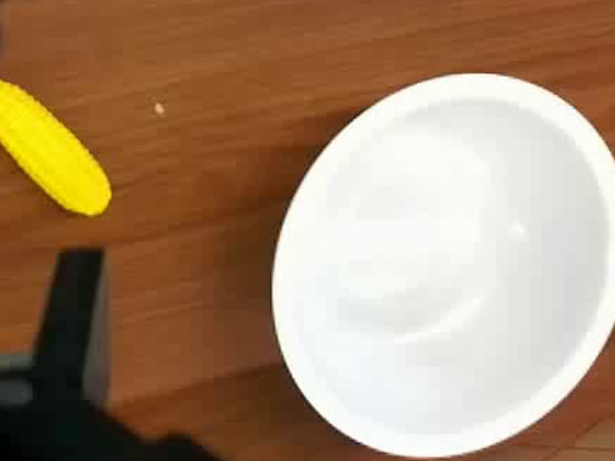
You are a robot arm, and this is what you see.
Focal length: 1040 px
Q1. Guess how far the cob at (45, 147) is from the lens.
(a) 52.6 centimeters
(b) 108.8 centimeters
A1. a

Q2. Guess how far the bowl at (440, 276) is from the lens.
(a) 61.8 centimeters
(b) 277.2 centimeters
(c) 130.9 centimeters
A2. a

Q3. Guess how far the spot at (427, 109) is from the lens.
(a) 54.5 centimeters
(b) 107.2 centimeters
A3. a

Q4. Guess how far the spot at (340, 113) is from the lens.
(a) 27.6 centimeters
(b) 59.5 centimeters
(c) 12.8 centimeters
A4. b

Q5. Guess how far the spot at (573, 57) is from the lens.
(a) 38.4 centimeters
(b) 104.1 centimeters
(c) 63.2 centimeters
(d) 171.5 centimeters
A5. c

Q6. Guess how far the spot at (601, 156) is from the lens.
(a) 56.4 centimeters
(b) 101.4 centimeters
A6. a

